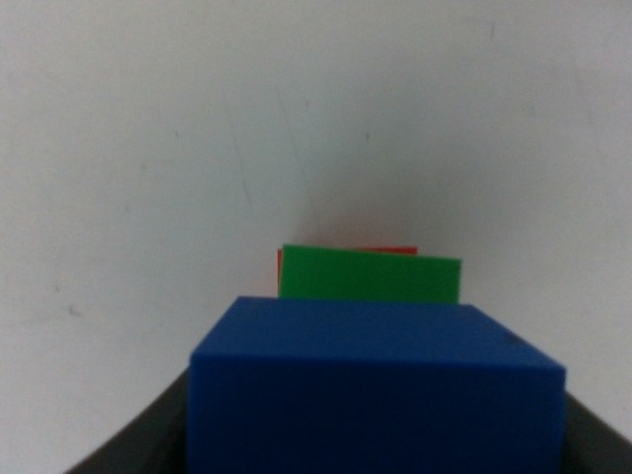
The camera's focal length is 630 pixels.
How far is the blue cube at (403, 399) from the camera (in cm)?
9.6
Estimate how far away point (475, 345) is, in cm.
10.9
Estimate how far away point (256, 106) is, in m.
0.273
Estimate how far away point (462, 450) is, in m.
0.094
